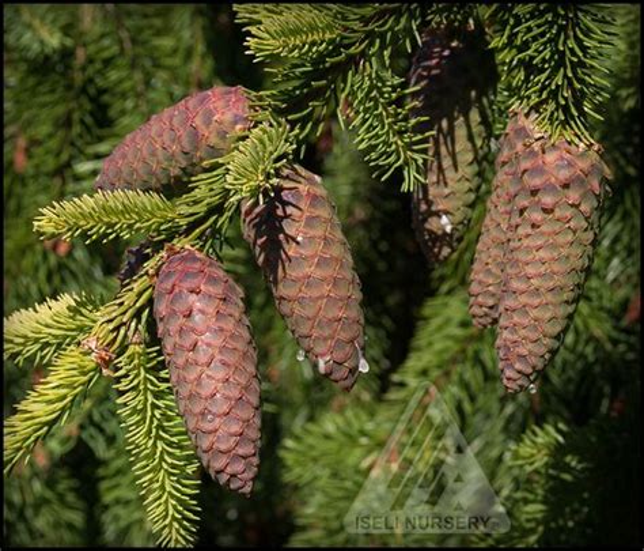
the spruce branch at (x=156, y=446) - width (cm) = 2.6
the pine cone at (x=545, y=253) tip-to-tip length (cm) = 10.7
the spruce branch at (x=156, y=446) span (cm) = 9.1
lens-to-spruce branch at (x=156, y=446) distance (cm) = 72.2
